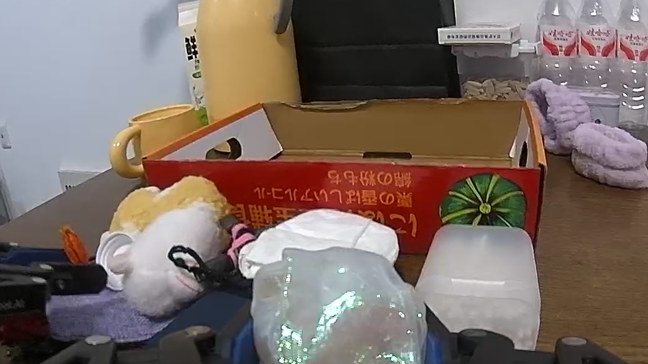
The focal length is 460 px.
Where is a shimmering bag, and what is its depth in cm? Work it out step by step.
Location: (336, 344)
Endpoints: (255, 344), (425, 336)
Span in the image = sqrt((425 - 255)**2 + (344 - 336)**2) = 170 px
Physical span ~ 4.4 cm
Distance = focal length * physical span / span in the image = 460 * 4.4 / 170 = 11.9 cm
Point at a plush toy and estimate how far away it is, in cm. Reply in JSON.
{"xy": [166, 241], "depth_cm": 27.1}
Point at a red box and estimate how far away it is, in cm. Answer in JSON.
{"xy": [342, 185], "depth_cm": 32.0}
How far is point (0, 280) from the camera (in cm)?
16.0
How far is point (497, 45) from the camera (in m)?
0.545
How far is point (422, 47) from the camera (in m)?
0.617
